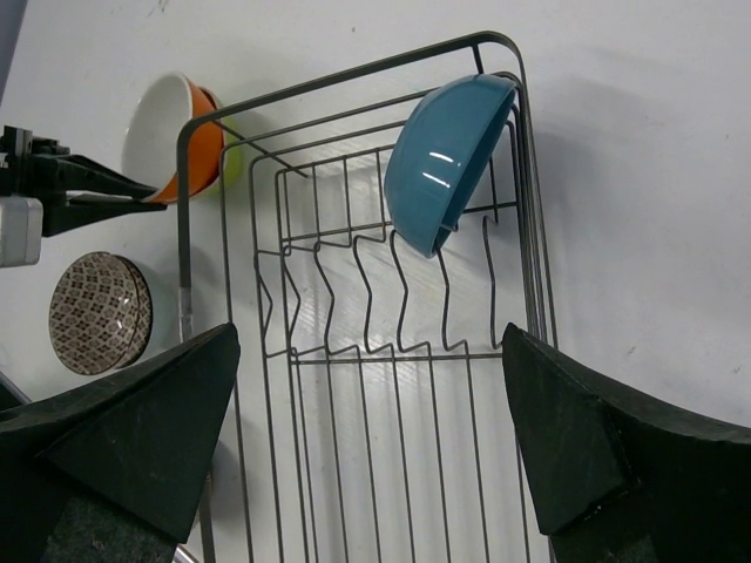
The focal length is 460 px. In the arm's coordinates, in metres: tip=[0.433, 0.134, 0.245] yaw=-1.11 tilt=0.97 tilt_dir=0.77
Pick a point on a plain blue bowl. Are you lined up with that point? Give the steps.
Plain blue bowl: pixel (450, 135)
Where the gripper would land if lowered vertically: (498, 310)
Offset right in the picture ≈ 0.000 m
Offset up in the picture ≈ 0.094 m
Picture right, in the arm's axes = (cos(yaw), sin(yaw)) = (cos(-1.11), sin(-1.11)) = (0.445, -0.896)
Picture up, in the arm's axes = (-sin(yaw), cos(yaw)) = (0.896, 0.445)
Move = offset right · picture right + offset up · picture up = 0.000 · (0.445, -0.896) + 0.094 · (0.896, 0.445) = (0.084, 0.042) m
Goal = tip + move = (0.433, 0.134) + (0.084, 0.042) = (0.517, 0.176) m
Distance to move = √(0.084² + 0.042²) = 0.094 m
Lined up (within 0.02 m)? 0.094 ≥ 0.02, so no
